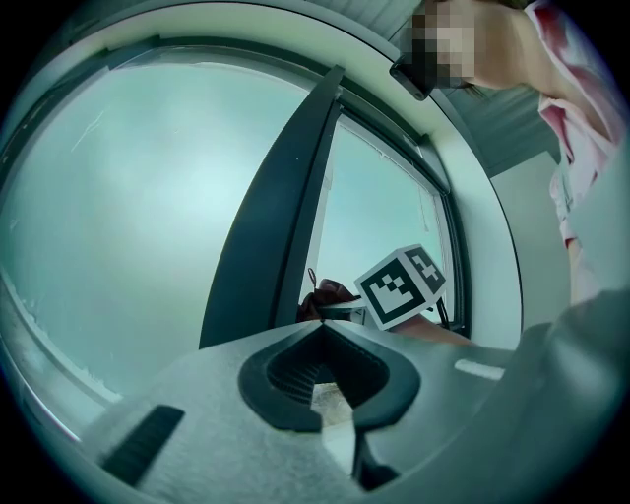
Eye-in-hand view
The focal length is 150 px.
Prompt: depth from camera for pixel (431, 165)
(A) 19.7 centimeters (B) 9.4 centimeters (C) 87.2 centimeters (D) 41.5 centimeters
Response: C

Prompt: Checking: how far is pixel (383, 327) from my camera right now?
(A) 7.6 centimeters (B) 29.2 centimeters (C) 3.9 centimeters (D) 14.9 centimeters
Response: D

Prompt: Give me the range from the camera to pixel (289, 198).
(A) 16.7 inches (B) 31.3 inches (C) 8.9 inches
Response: C

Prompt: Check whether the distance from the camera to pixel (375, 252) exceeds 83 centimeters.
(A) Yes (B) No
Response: B

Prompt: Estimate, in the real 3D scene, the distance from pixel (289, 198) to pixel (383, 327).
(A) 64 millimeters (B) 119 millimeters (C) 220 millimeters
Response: C

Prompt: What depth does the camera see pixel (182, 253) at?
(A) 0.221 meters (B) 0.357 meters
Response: A

